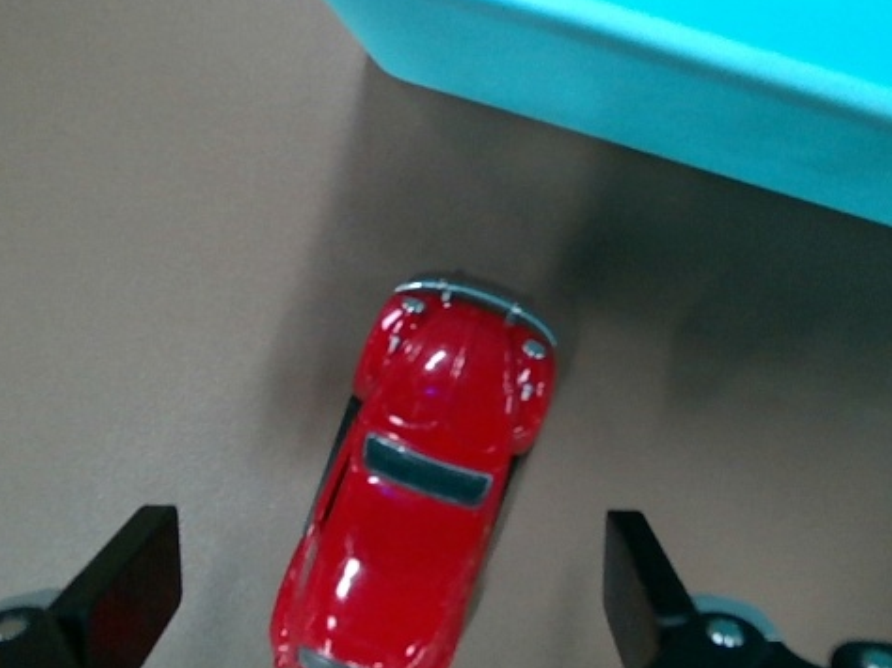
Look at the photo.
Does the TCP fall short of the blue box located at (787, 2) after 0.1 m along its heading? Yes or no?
No.
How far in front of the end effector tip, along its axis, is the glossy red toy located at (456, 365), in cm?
1.8 cm.
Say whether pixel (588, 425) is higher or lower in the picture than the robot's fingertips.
Higher.
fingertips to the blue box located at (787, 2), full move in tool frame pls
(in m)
Right: 0.105 m / up: 0.126 m / forward: 0.048 m.
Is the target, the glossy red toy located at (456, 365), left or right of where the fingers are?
Right.
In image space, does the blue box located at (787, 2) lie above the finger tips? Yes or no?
Yes.
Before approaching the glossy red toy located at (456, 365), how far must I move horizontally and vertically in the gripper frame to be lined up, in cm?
Right: 1.3 cm / up: 3.2 cm.
